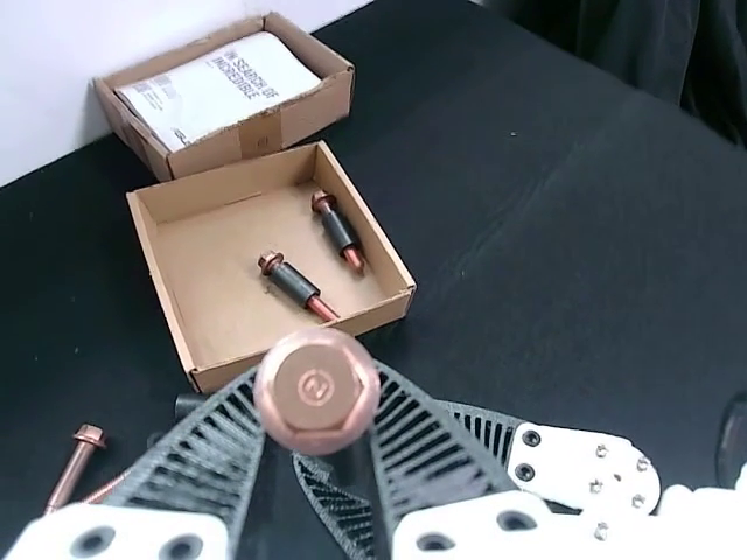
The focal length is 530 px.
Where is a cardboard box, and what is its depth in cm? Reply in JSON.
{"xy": [206, 224], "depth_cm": 39.0}
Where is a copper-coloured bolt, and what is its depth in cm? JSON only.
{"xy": [318, 385], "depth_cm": 9.4}
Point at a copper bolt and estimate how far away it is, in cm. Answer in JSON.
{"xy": [89, 436], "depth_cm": 30.1}
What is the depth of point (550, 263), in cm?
42.2
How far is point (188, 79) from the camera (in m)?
0.42
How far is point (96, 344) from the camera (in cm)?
34.3
